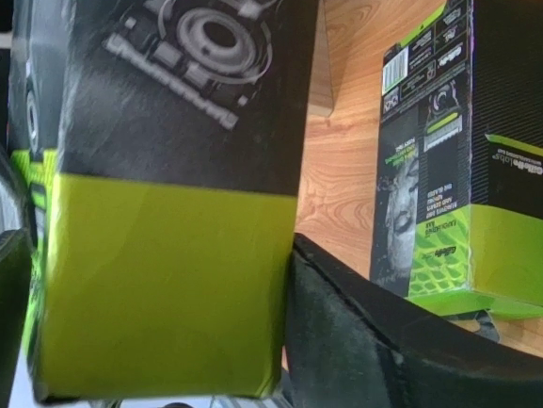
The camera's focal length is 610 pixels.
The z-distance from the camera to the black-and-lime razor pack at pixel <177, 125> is 117 mm.
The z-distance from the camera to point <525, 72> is 360 mm.
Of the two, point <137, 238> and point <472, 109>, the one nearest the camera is point <137, 238>.
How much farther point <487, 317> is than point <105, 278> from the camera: 224 mm.
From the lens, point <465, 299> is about 327 mm away.
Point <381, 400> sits 83 mm from the camera.
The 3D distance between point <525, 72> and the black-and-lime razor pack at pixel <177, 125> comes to 293 mm.
